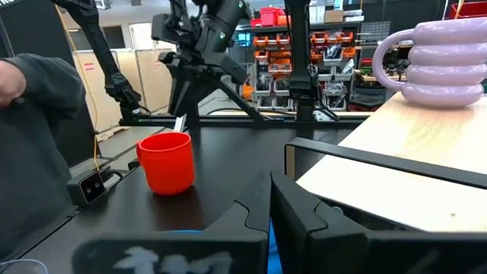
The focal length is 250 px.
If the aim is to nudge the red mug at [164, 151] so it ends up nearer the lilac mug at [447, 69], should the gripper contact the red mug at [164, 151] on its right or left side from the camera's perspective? left
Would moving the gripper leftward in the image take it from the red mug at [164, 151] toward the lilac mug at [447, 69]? no
